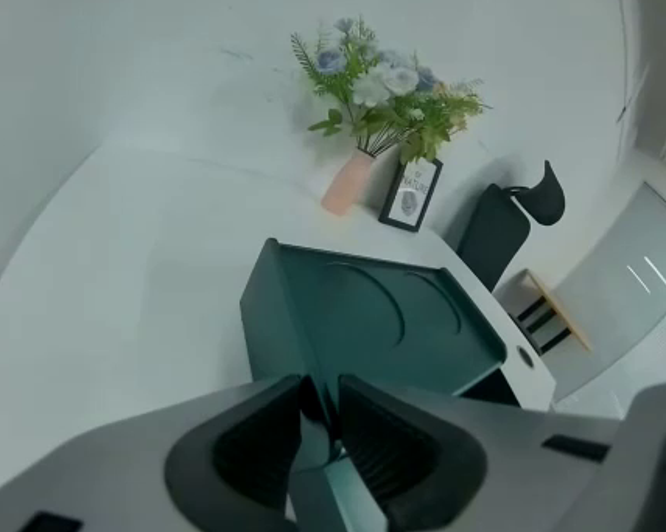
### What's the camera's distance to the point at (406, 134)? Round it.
35 centimetres.

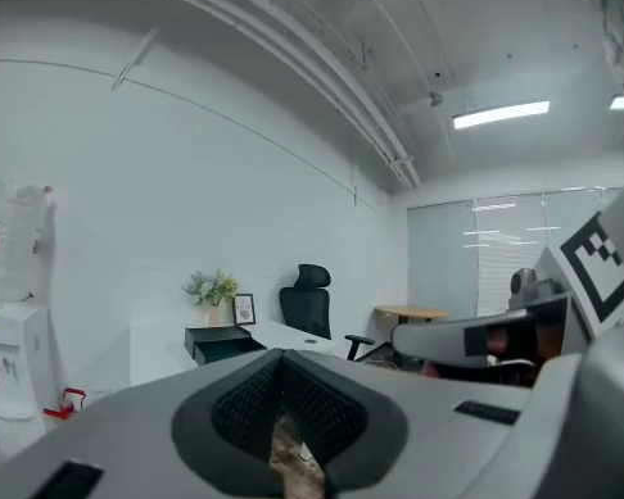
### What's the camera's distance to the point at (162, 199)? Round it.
83 centimetres.

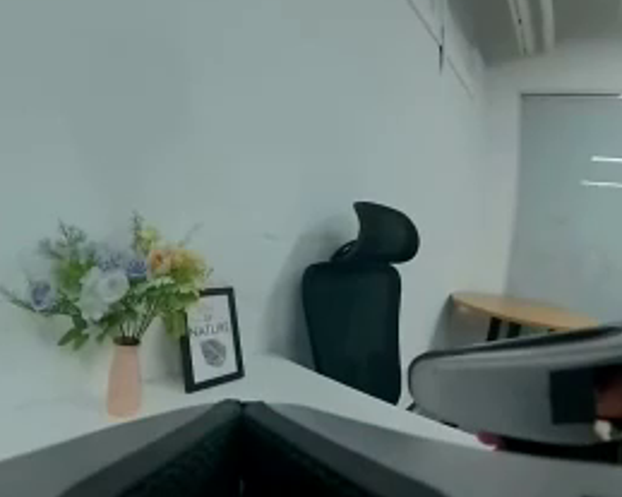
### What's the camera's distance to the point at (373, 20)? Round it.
120 centimetres.

